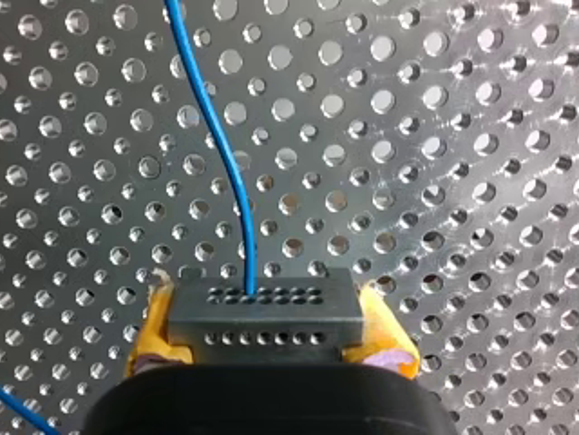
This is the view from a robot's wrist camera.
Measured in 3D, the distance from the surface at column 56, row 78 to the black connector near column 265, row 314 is 16.3 centimeters.
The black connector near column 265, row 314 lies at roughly 11.3 centimeters from the camera.
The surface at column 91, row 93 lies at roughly 22.5 centimeters from the camera.
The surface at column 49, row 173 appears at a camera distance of 23.6 centimeters.
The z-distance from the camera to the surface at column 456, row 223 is 23.8 centimeters.
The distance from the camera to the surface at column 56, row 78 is 22.3 centimeters.
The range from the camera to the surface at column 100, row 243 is 24.5 centimeters.
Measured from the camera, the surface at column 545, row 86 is 22.1 centimeters away.
